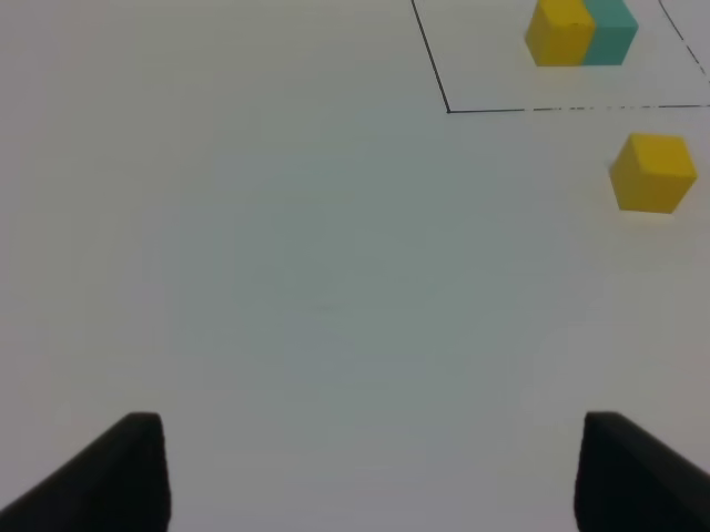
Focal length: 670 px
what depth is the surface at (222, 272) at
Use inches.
17

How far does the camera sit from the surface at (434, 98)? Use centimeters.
56

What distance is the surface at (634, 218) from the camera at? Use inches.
19

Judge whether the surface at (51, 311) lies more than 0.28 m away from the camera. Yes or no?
yes

